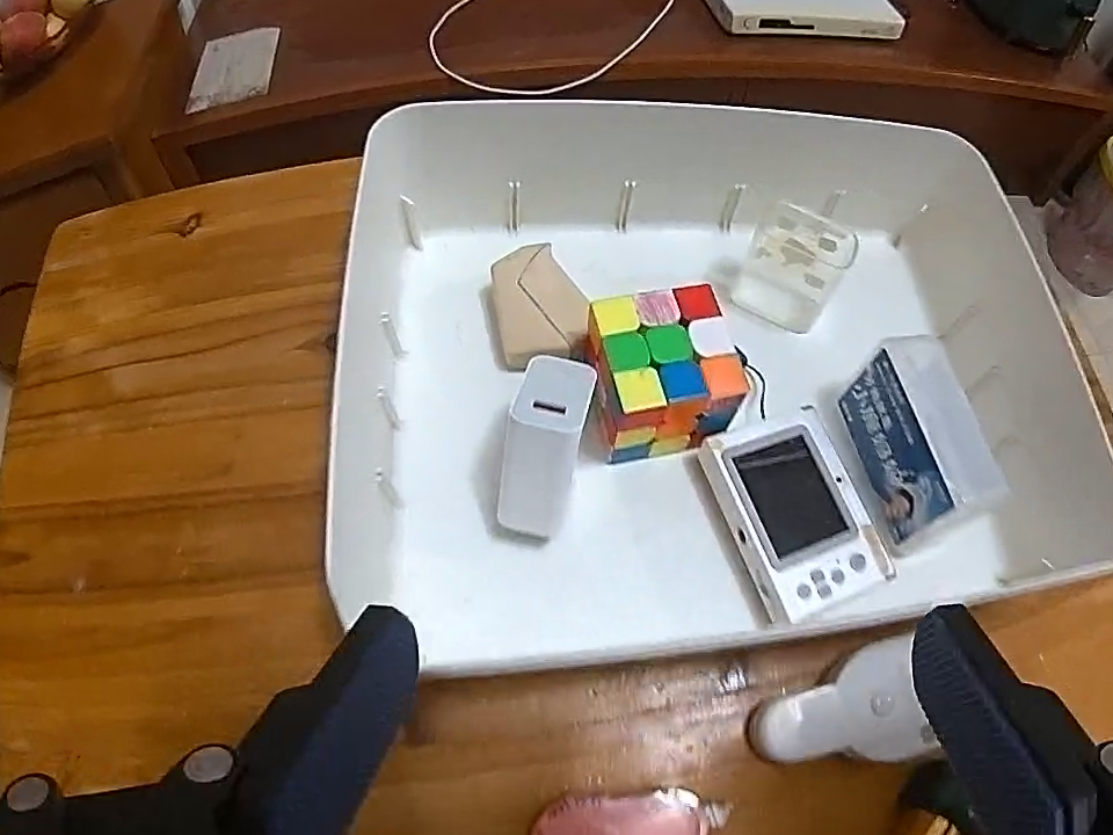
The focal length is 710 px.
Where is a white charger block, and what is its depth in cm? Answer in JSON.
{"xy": [550, 408], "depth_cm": 25.5}
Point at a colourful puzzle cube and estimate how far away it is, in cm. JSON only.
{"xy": [671, 377], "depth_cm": 28.1}
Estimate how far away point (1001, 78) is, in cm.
105.5
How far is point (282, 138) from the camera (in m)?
0.82
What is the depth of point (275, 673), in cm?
25.3
